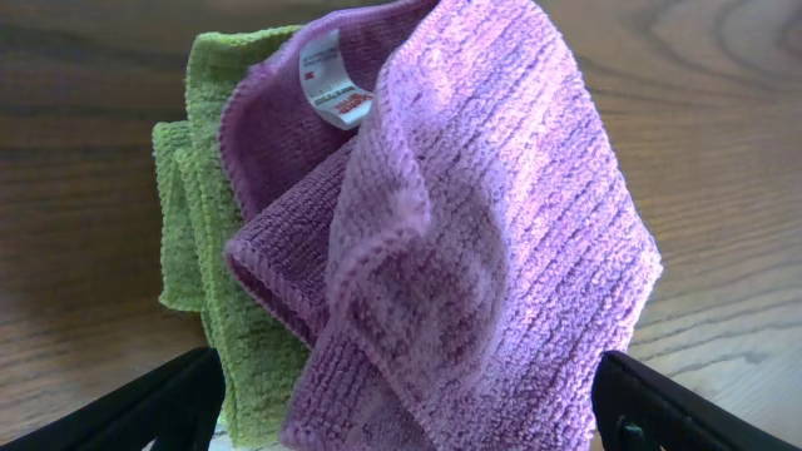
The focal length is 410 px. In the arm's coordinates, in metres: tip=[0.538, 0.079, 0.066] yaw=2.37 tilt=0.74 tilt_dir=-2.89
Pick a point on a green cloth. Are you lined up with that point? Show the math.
Green cloth: pixel (263, 355)
Where the gripper would land, going straight down: (399, 370)
Offset right in the picture: about -0.025 m
Offset up in the picture: about -0.001 m
Picture right, in the arm's axes = (cos(yaw), sin(yaw)) = (cos(2.37), sin(2.37)) = (-0.717, 0.697)
Picture up, in the arm's axes = (-sin(yaw), cos(yaw)) = (-0.697, -0.717)
Move = offset right * picture right + offset up * picture up = -0.025 * (-0.717, 0.697) + (-0.001) * (-0.697, -0.717) = (0.019, -0.017) m
Target = tip + move = (0.538, 0.079) + (0.019, -0.017) = (0.557, 0.062) m
Distance to move = sqrt(0.019^2 + (-0.017)^2) = 0.025 m
Lined up (within 0.02 m)? 0.025 >= 0.02, so no
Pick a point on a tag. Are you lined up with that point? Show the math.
Tag: pixel (338, 99)
Where the gripper would land, going straight down: (399, 370)
Offset right in the picture: about -0.006 m
Offset up in the picture: about 0.082 m
Picture right, in the arm's axes = (cos(yaw), sin(yaw)) = (cos(2.37), sin(2.37)) = (-0.717, 0.697)
Picture up, in the arm's axes = (-sin(yaw), cos(yaw)) = (-0.697, -0.717)
Move = offset right * picture right + offset up * picture up = -0.006 * (-0.717, 0.697) + 0.082 * (-0.697, -0.717) = (-0.053, -0.063) m
Target = tip + move = (0.538, 0.079) + (-0.053, -0.063) = (0.485, 0.016) m
Distance to move = sqrt((-0.053)^2 + (-0.063)^2) = 0.082 m
Lined up (within 0.02 m)? 0.082 >= 0.02, so no
